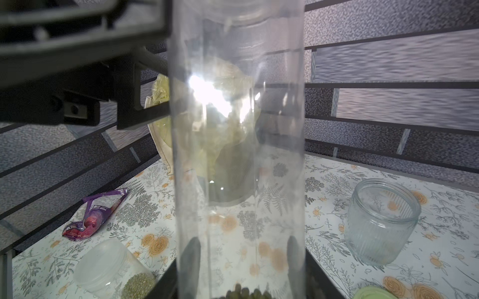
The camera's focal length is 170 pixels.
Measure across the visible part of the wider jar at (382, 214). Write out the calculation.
Actual span ≈ 14.1 cm
Edges: (366, 263), (393, 182)
Span in the image = √((393 - 366)² + (263 - 182)²) = 85 px
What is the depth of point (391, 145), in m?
0.460
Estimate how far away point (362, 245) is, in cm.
28.1
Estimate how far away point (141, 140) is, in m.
0.699
